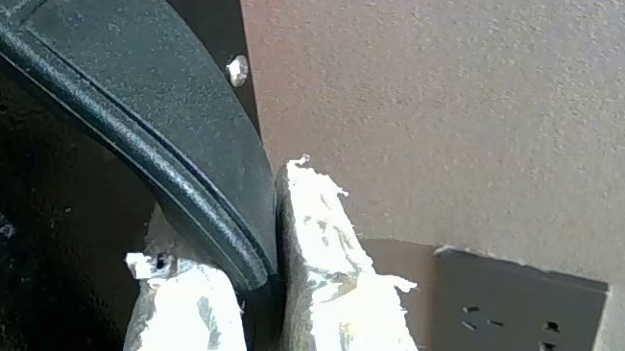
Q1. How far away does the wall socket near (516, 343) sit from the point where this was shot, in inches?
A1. 16.0 inches

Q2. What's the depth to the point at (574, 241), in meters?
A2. 0.362 meters

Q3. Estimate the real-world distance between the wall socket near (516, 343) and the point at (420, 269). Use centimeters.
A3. 7.5 centimeters

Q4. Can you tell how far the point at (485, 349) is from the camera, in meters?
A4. 0.418 meters

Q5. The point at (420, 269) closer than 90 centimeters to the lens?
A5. Yes

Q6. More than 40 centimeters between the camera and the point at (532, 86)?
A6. No

